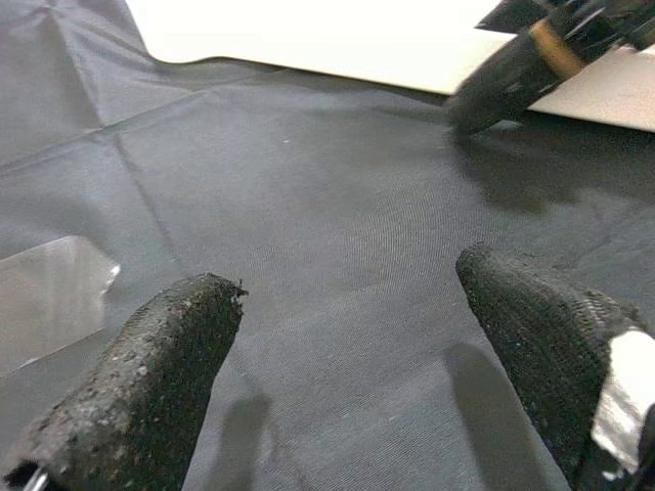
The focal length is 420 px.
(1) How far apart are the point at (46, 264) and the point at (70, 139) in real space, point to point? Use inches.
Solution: That's roughly 3.5 inches.
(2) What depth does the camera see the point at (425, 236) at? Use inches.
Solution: It's roughly 6.9 inches from the lens.
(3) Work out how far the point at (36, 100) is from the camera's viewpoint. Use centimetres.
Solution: I'd say 25.4 centimetres.
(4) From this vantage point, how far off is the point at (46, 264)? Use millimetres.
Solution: Estimated at 175 millimetres.
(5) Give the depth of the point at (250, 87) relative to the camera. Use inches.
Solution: About 9.9 inches.
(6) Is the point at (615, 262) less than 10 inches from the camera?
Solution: Yes.
